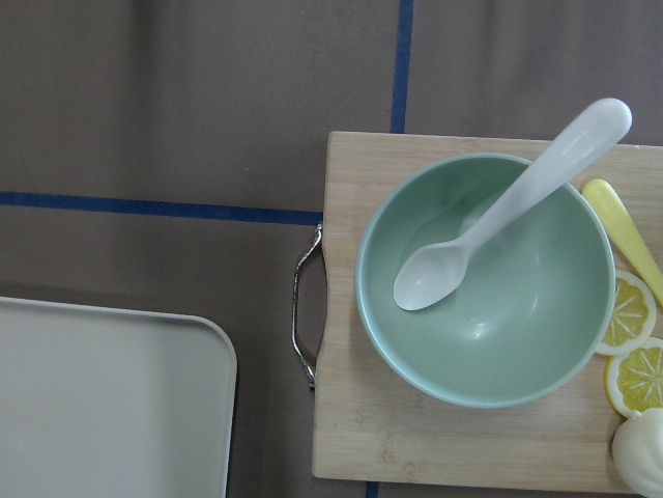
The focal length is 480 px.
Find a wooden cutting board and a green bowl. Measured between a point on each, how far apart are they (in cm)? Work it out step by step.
Wooden cutting board: at (380, 431), depth ≈ 33.0 cm
Green bowl: at (525, 319), depth ≈ 29.1 cm
Gap across the image ≈ 11.8 cm
Depth gap = 33.0 - 29.1 = 3.9 cm
Distance = √(gap across the image² + depth gap²) = √(11.8² + 3.9²) = 12.4 cm
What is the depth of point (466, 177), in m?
0.27
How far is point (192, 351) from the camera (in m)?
0.34
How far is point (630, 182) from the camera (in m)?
0.33
